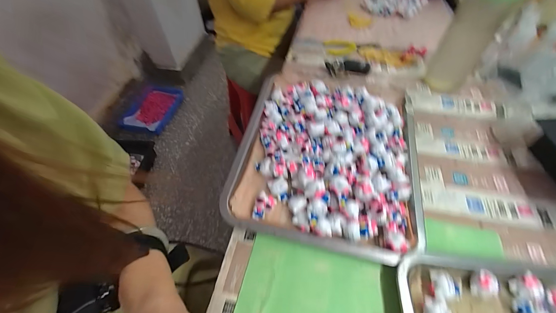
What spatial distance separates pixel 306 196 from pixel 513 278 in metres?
0.241

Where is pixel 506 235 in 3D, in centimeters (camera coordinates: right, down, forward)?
(29.4, 10.1, 31.3)

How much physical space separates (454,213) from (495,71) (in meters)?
0.301

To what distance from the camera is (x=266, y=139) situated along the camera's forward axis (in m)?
0.375

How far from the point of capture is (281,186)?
33.8 centimetres

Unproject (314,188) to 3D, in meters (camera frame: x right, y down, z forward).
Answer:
(0.045, 0.040, 0.303)

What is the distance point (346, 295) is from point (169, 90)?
6.000 feet

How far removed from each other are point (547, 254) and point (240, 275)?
1.222ft

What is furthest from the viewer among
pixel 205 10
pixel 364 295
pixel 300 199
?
pixel 205 10

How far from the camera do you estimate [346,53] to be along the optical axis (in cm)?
55.8

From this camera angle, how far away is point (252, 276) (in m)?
0.286

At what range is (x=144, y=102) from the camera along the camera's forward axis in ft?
5.637

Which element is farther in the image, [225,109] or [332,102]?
[225,109]

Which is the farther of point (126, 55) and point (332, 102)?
point (126, 55)

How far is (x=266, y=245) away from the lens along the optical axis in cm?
30.4

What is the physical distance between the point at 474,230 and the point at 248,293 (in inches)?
11.74

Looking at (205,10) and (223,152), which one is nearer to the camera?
(223,152)

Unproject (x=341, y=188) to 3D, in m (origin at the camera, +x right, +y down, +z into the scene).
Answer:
(0.078, 0.039, 0.301)

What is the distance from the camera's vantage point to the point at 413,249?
0.926 feet

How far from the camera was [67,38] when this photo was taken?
1.570m

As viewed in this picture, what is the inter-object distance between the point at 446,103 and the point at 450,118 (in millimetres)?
30

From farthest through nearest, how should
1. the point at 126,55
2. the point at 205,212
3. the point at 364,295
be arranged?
the point at 126,55, the point at 205,212, the point at 364,295

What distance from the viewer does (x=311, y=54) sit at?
0.563 metres
